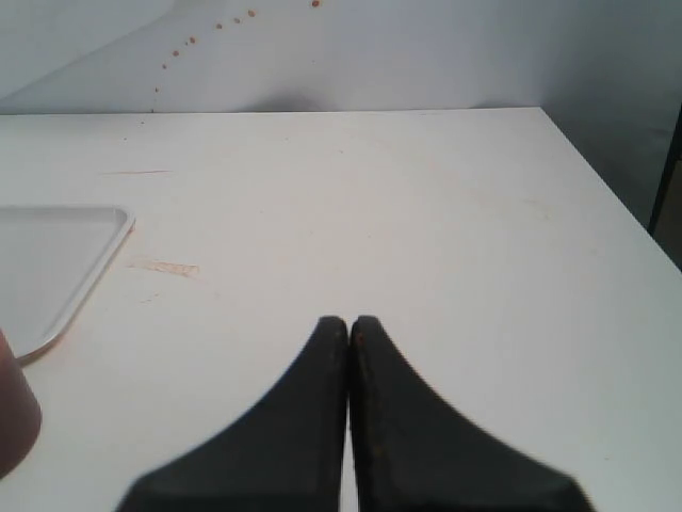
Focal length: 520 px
Give me the depth of the spot at x=429, y=378.
=> The scene depth at the spot at x=429, y=378 is 0.342 m.
Compute the depth of the spot at x=615, y=132 in camera coordinates.
=> Along the camera's viewing axis, the spot at x=615, y=132 is 0.781 m out.
The spot at x=427, y=80 vs the spot at x=509, y=200: how much deeper into the scene is the first?
=> From the camera, the spot at x=427, y=80 is more distant than the spot at x=509, y=200 by 0.206 m.
The spot at x=315, y=452 vs the spot at x=175, y=185: is the first one nearer the camera?
=> Yes
Depth of the spot at x=294, y=144 from the viewer?
=> The estimated depth of the spot at x=294, y=144 from the camera is 0.665 m.
